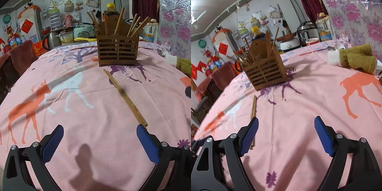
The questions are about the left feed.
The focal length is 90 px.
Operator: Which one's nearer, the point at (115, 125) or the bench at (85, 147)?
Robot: The bench at (85, 147)
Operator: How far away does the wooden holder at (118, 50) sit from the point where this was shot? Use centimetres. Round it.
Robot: About 28 cm
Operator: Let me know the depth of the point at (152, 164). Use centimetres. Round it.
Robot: About 9 cm
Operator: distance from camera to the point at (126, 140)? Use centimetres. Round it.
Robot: About 13 cm
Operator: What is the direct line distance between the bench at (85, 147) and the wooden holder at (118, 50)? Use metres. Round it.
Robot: About 0.29 m
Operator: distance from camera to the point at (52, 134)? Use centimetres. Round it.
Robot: About 8 cm
